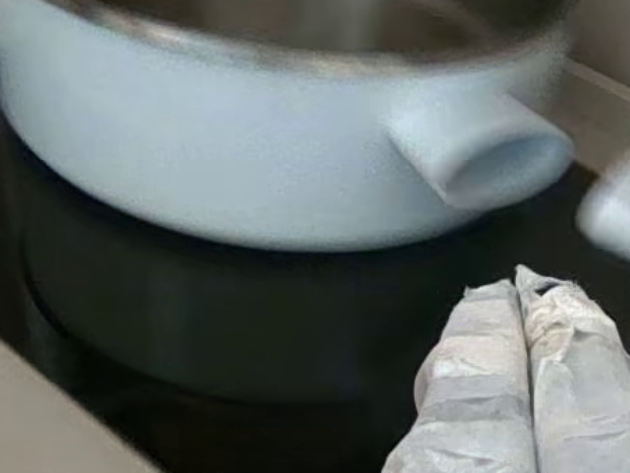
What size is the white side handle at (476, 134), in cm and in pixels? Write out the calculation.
True span ≈ 5.9 cm
Edge pixels: (447, 99), (528, 196)
Apparent span = sqrt((528 - 447)^2 + (196 - 99)^2) = 126 px
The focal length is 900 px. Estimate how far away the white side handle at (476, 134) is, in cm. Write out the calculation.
Distance = focal length * true span / apparent span = 900 * 5.9 / 126 = 42.1 cm
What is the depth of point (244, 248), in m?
0.46
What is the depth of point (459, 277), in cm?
46.5
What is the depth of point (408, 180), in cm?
43.6
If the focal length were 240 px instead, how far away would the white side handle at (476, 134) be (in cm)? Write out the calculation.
Distance = focal length * true span / apparent span = 240 * 5.9 / 126 = 11.2 cm
